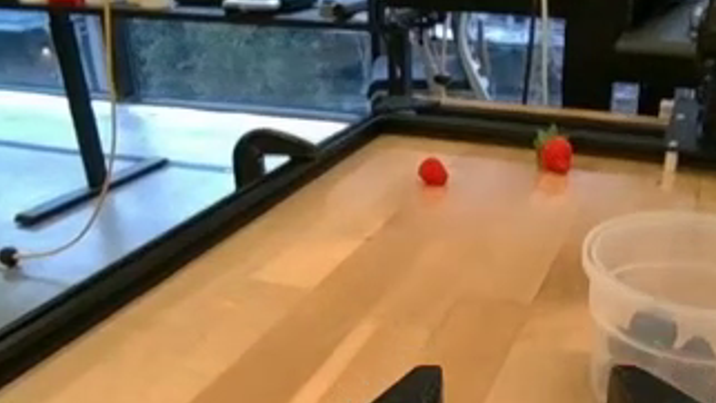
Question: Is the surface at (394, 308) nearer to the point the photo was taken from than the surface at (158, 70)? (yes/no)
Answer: yes

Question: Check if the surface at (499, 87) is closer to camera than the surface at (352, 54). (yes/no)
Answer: yes

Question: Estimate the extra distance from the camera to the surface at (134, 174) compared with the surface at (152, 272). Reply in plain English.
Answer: From the viewpoint, the surface at (134, 174) is farther than the surface at (152, 272) by approximately 2.30 metres.

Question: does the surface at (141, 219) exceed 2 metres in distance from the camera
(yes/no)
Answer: yes

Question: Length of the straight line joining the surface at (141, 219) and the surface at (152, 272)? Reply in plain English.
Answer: The distance separating the surface at (141, 219) and the surface at (152, 272) is roughly 2.03 metres.

